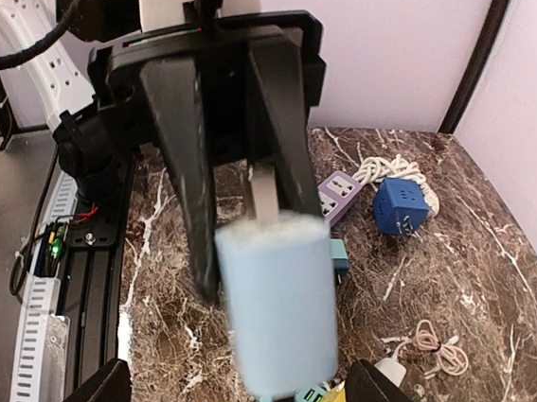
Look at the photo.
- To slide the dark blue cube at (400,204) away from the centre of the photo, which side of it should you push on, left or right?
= left
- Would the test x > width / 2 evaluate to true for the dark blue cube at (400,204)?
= yes
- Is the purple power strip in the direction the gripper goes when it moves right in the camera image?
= yes
